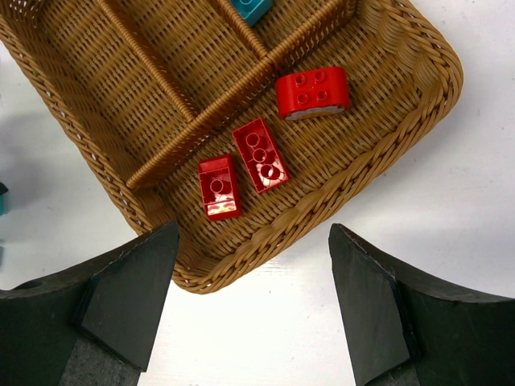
Which way should the camera pan to bring the wicker tray near (x=108, y=54) to the middle of the frame: left or right?
left
For someone standing behind the camera and looking the same way, is the wicker tray near (x=108, y=54) to their left or right?
left
